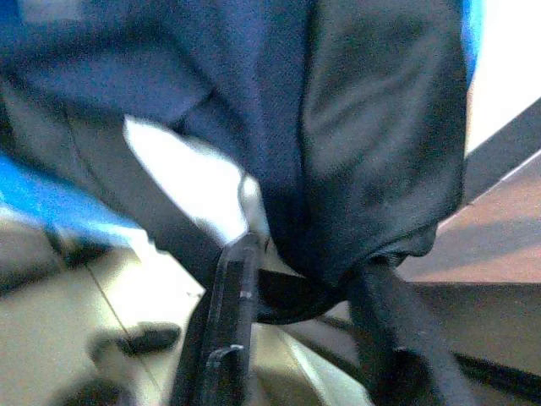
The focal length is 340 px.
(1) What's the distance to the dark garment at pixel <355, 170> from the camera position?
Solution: The dark garment at pixel <355, 170> sits about 3.9 inches away.
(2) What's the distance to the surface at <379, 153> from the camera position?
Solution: The surface at <379, 153> sits about 4.0 inches away.
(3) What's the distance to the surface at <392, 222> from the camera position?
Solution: The surface at <392, 222> sits about 3.6 inches away.
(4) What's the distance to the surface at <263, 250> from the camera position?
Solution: The surface at <263, 250> sits about 4.5 inches away.
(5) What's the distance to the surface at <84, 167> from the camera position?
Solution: The surface at <84, 167> sits about 5.6 inches away.
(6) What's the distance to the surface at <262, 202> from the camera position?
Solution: The surface at <262, 202> sits about 4.7 inches away.
